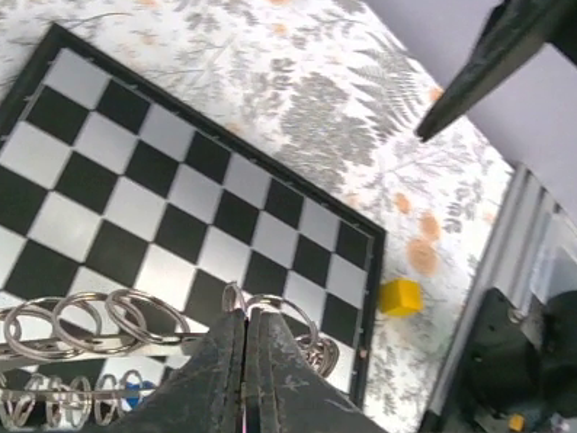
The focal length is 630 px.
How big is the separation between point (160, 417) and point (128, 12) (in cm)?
48.2

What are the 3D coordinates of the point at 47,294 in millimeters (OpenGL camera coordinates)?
(-141, -45, -356)

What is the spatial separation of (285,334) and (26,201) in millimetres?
298

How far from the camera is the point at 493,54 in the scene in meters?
0.188

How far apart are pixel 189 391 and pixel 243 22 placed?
0.536m

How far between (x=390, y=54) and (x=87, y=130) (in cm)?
40.0

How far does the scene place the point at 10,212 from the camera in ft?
1.190

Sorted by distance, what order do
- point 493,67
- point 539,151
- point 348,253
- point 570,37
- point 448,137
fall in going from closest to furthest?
point 493,67
point 570,37
point 348,253
point 448,137
point 539,151

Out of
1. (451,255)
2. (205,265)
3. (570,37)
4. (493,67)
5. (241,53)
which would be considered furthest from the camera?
(451,255)

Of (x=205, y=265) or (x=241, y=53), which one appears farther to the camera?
(x=241, y=53)

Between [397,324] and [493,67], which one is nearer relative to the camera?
[493,67]

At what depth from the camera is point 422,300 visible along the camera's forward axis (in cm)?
58.0

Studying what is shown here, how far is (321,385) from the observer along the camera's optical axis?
0.308 feet

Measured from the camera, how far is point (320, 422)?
8.0 cm

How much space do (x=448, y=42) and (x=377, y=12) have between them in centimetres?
9.0

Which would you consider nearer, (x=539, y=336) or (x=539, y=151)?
(x=539, y=336)

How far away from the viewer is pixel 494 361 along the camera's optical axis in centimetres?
54.8

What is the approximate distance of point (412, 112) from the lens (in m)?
0.689

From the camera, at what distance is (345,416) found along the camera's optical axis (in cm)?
8.2

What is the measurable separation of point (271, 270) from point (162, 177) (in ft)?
0.341

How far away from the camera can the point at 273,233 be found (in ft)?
1.561

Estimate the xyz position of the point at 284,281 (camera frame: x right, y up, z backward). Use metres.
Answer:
(-0.004, -0.048, -0.463)

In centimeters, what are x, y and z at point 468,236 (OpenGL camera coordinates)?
(18.8, -2.1, -66.1)
